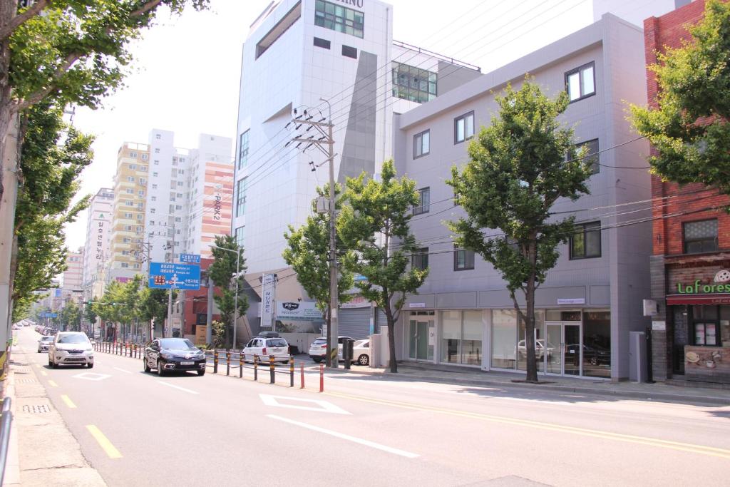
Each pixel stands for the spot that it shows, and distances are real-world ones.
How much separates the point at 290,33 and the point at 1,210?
5083 centimetres

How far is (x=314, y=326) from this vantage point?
172ft

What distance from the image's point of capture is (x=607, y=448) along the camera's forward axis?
297 inches

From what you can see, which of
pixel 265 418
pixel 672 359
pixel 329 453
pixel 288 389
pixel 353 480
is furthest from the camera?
pixel 672 359

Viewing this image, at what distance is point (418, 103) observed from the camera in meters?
62.6

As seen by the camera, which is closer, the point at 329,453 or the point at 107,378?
the point at 329,453

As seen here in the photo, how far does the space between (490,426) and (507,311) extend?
16651mm

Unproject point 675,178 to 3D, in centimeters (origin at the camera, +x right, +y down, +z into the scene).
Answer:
(849, -177, 1527)

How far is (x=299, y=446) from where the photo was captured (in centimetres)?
790

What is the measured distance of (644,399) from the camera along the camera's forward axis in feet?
52.6

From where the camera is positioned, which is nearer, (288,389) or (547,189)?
(288,389)

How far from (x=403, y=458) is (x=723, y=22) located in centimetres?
1424

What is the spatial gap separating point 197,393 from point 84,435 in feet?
20.3

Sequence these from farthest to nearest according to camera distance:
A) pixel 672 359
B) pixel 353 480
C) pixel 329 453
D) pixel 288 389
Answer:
pixel 672 359 > pixel 288 389 > pixel 329 453 > pixel 353 480

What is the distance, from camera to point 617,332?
67.8 ft

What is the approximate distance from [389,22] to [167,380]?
52.8 metres

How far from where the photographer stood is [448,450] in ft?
24.6

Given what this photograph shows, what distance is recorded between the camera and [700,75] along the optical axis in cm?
1427

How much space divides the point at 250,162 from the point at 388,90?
58.2ft

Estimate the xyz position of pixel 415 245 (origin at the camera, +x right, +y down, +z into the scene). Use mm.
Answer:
(2530, 108, 28109)

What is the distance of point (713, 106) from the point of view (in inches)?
576

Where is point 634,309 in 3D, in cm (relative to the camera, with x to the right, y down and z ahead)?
(1025, 252, 2127)

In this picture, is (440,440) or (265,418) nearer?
(440,440)
